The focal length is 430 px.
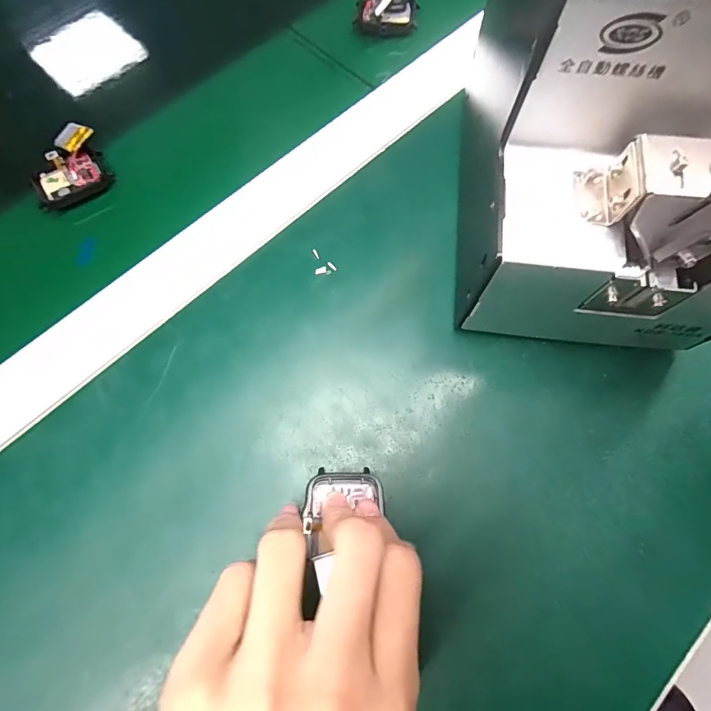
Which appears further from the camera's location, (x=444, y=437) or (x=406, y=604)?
(x=444, y=437)

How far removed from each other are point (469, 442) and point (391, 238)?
0.127 metres

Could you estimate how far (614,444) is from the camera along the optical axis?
0.733 feet

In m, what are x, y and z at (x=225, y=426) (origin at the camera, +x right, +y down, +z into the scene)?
(-0.069, 0.038, 0.229)

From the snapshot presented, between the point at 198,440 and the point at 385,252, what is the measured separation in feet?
0.491

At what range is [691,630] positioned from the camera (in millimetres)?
196

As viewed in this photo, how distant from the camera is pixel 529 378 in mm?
231

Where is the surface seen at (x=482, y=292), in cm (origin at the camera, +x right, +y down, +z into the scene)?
(7.0, -3.5, 23.6)

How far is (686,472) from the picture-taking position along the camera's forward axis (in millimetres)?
218

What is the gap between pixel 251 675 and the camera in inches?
5.17

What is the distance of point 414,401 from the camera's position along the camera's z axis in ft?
0.759

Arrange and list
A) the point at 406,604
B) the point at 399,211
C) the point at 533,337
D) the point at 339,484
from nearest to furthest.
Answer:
the point at 406,604 → the point at 339,484 → the point at 533,337 → the point at 399,211

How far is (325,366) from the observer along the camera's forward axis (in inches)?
9.37

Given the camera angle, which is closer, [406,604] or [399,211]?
[406,604]

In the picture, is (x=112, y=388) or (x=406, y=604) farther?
(x=112, y=388)

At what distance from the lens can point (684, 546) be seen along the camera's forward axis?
0.677 feet

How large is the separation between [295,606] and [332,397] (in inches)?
4.21

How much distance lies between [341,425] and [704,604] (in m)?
0.189

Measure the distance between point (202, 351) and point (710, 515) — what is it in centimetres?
27.4

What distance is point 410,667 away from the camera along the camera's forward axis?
0.468 feet

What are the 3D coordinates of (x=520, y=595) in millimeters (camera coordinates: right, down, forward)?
(78, 114, 204)

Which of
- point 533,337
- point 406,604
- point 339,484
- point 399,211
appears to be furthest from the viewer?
point 399,211

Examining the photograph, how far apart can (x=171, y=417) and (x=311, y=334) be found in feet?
0.286
